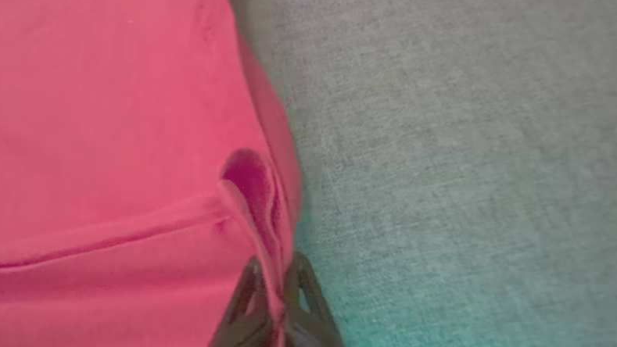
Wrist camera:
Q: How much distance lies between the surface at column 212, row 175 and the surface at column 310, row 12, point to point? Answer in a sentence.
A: The surface at column 212, row 175 and the surface at column 310, row 12 are 8.1 centimeters apart.
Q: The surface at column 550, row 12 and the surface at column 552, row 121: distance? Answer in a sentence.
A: Taking depth into account, the surface at column 550, row 12 and the surface at column 552, row 121 are 5.0 centimeters apart.
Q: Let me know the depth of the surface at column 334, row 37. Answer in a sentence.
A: Relative to the camera, the surface at column 334, row 37 sits at a depth of 15.4 centimeters.
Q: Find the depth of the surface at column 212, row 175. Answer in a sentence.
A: The surface at column 212, row 175 sits 12.1 centimeters from the camera.
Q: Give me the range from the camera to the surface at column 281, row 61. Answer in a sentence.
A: The distance between the camera and the surface at column 281, row 61 comes out to 14.9 centimeters.
